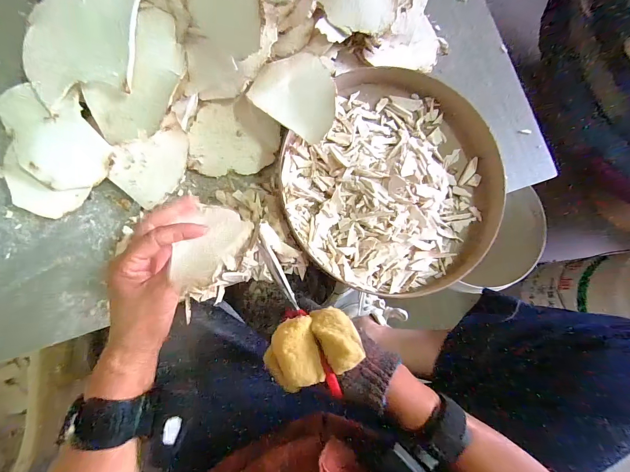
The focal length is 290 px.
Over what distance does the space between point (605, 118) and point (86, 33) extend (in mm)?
968

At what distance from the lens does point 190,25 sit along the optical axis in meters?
0.353

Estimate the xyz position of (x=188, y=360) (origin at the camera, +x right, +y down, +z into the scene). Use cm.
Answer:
(-17.9, 17.5, 41.5)

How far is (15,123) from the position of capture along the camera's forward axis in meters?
0.367

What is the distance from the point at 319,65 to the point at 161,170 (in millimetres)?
242

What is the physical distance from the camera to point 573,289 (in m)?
0.733

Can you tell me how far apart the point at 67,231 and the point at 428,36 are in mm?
557

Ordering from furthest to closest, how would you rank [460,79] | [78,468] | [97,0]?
[460,79] → [97,0] → [78,468]

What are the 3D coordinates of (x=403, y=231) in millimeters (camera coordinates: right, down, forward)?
(118, -7, 393)

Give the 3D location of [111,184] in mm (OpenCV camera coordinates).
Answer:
(-261, -66, 379)

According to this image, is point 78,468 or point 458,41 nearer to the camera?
point 78,468

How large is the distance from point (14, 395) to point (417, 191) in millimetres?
952

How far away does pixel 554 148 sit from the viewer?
802 millimetres

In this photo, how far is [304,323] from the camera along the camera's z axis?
0.901ft

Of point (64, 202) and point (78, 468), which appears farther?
point (64, 202)

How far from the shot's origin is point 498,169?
0.412 metres

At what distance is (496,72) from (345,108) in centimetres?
26.3

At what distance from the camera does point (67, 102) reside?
0.363 meters

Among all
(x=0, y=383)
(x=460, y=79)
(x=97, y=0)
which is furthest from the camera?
(x=0, y=383)

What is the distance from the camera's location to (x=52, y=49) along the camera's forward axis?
0.356m

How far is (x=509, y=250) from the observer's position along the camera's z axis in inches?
26.80

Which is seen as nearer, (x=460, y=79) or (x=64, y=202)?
(x=64, y=202)

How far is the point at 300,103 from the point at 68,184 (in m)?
0.308
